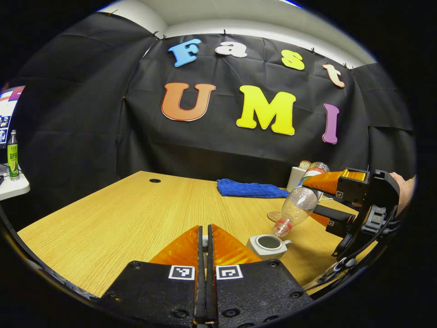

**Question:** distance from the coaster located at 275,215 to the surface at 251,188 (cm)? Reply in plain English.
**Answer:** Approximately 22.3 cm.

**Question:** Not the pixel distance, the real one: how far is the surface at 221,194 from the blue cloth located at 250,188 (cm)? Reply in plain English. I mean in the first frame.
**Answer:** About 14.9 cm.

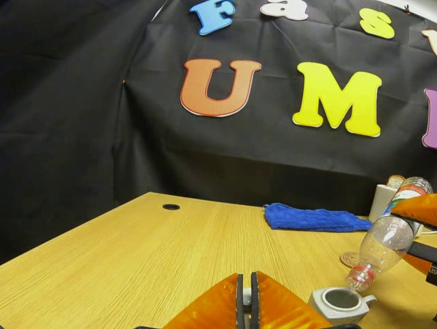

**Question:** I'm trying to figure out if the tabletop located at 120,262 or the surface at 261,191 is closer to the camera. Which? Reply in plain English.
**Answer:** The tabletop located at 120,262 is nearer.

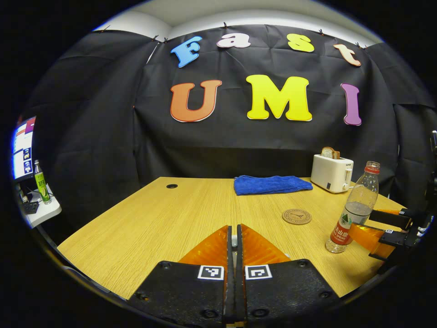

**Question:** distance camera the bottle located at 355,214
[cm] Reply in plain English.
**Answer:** The bottle located at 355,214 sits about 14.3 cm away.

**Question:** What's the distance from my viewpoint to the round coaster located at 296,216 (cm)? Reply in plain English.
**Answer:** I'd estimate 34.6 cm.

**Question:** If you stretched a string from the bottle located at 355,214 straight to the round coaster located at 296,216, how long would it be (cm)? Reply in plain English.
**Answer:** The distance is about 21.7 cm.

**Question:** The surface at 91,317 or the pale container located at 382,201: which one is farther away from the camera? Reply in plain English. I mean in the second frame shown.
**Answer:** The pale container located at 382,201 is farther.

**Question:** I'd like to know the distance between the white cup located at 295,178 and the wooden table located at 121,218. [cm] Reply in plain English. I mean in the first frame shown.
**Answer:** About 76.8 cm, straight-line.

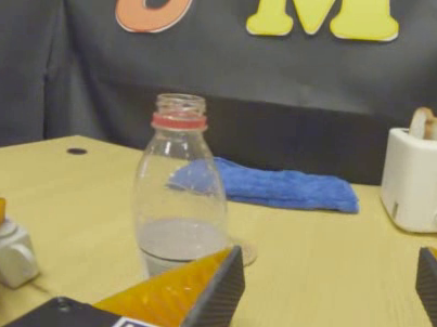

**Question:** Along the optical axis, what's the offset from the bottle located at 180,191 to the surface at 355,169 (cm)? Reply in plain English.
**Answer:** Roughly 53.1 cm farther from the camera.

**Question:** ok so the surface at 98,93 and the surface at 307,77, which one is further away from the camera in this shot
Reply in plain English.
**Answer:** The surface at 98,93, I'd say.

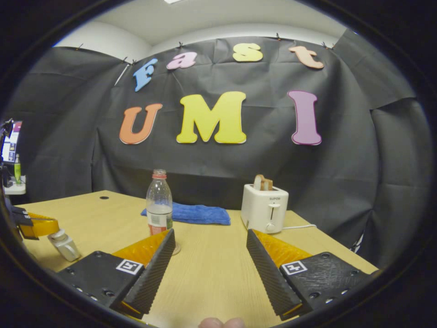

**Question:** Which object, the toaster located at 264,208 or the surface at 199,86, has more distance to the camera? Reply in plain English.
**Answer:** The surface at 199,86 is further.

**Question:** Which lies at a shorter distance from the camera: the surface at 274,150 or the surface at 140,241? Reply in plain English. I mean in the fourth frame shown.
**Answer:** Looks like the surface at 140,241.

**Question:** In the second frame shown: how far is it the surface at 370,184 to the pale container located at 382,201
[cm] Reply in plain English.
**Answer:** Straight line: 11.6 cm.

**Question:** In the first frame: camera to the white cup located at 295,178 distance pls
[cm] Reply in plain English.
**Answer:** 69.4 cm from the camera.

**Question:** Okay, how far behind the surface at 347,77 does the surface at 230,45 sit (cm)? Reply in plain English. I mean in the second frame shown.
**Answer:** Approximately 14.8 cm.

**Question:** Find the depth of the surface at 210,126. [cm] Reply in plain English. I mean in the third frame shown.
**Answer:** Roughly 75.7 cm from the viewpoint.

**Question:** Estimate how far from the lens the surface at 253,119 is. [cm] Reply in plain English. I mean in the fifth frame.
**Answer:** That's 66.7 cm.

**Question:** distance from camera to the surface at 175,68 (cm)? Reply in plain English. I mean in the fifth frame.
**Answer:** Roughly 90.6 cm from the viewpoint.

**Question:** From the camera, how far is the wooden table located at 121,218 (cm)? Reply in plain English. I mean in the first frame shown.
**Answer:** Approximately 25.4 cm.

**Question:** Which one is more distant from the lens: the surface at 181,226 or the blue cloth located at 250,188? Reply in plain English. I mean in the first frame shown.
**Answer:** Farther: the blue cloth located at 250,188

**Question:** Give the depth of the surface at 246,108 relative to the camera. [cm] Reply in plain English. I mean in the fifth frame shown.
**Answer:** Its depth is about 68.4 cm.

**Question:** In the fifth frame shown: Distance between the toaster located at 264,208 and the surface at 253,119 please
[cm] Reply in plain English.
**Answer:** roughly 46.9 cm

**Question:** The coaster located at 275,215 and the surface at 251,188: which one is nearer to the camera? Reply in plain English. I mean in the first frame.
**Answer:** Closer: the coaster located at 275,215

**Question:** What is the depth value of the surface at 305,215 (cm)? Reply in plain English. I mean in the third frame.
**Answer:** Around 34.2 cm.

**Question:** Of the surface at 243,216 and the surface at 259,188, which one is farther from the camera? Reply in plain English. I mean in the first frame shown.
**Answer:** The surface at 259,188, by depth.

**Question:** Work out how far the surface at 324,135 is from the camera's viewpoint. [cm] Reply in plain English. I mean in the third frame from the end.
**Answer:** The camera is 60.8 cm from the surface at 324,135.

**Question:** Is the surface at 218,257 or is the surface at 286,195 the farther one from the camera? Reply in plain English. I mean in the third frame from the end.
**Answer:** The surface at 286,195, by depth.

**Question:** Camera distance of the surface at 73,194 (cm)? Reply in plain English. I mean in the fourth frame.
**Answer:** The camera is 63.0 cm from the surface at 73,194.

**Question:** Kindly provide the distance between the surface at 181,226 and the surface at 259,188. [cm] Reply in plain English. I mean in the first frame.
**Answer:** Just about 45.8 cm.

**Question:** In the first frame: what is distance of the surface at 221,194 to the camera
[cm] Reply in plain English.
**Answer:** That's 56.8 cm.

